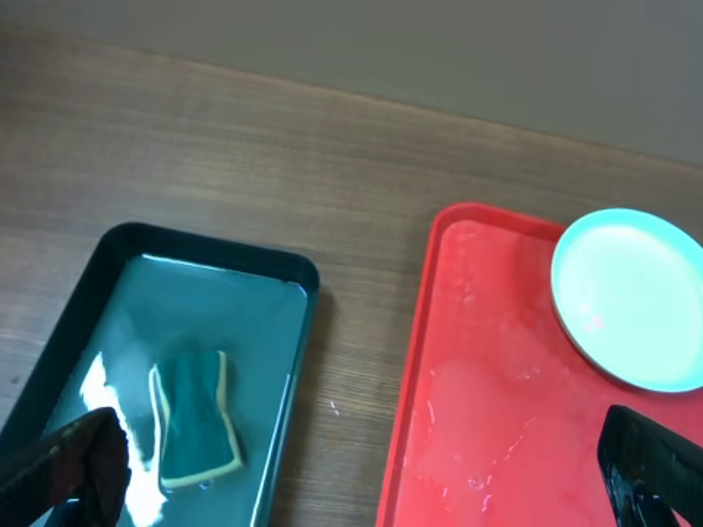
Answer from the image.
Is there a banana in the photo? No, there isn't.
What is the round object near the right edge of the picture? It is a pale plate.
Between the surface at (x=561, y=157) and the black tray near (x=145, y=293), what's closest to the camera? The black tray near (x=145, y=293).
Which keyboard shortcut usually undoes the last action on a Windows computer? Ctrl+Z
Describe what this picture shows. A dark tray with a sponge in it and a wet red tray with a pale plate on it sit on a wooden surface, with dark gripper fingers at the bottom corners.
